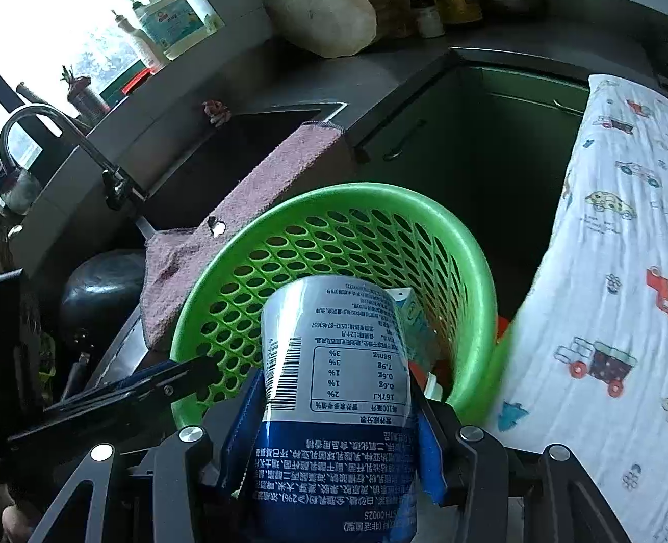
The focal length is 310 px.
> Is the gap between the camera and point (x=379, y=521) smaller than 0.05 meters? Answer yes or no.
No.
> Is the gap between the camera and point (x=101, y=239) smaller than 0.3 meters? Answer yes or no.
No.
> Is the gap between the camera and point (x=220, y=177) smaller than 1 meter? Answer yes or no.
Yes.
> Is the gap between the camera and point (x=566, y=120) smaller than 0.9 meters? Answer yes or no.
Yes.
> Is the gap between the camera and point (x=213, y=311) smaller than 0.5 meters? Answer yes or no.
Yes.
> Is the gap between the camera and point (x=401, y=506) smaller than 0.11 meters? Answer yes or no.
Yes.
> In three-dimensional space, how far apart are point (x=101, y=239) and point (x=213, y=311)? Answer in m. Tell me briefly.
Around 0.585 meters, point to point.
